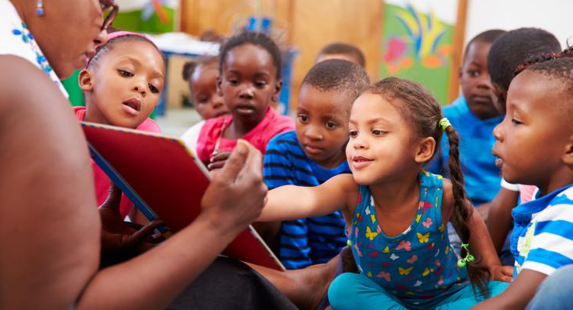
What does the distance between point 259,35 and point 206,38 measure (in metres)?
3.35

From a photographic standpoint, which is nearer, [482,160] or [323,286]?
[323,286]

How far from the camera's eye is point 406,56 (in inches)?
256

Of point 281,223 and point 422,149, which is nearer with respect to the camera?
point 422,149

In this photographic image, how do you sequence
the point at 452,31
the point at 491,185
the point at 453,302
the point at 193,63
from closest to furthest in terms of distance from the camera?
1. the point at 453,302
2. the point at 491,185
3. the point at 193,63
4. the point at 452,31

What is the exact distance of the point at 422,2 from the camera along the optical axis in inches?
249

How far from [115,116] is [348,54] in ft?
5.74

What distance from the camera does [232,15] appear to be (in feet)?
24.2

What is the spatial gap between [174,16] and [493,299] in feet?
22.6

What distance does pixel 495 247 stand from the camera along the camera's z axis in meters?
2.01

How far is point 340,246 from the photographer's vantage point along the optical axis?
1968 mm

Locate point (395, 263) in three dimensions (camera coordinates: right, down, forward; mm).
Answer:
(260, 260, 1439)

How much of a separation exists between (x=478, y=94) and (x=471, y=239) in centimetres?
115

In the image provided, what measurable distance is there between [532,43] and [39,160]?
6.36 feet

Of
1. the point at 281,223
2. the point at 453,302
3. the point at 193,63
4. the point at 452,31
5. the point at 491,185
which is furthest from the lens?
the point at 452,31

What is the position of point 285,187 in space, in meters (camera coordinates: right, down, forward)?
(0.00, 0.07, 1.35)

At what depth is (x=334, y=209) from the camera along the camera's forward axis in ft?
4.68

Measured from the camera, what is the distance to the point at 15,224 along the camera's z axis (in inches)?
29.1

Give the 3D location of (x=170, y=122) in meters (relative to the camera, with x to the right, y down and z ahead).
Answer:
(-1.14, -0.32, 5.86)

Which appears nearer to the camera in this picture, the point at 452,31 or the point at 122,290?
the point at 122,290

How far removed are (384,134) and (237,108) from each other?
1.10m

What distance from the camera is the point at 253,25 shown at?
5.74 meters

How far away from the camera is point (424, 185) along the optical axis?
1.46 m
